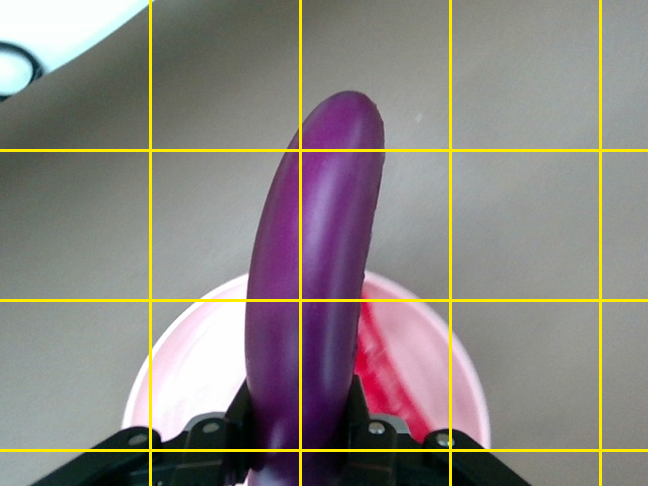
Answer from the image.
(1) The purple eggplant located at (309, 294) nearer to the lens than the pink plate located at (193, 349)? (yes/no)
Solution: yes
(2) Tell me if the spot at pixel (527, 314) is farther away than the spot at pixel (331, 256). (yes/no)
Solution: yes
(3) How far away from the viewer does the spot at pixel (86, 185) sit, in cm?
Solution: It's roughly 23.8 cm from the lens.
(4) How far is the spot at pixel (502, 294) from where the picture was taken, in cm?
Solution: About 24.0 cm from the camera.
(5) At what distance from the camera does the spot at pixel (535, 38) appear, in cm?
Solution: Approximately 24.8 cm.
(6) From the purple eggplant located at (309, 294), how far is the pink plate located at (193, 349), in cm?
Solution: approx 14.9 cm
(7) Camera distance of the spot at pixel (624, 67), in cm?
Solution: The depth is 24.8 cm.
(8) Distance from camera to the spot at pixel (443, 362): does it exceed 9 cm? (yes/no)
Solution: yes
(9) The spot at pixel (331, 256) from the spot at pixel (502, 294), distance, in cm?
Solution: The distance is about 17.9 cm.
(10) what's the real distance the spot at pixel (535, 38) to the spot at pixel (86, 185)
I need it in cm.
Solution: About 29.6 cm, straight-line.
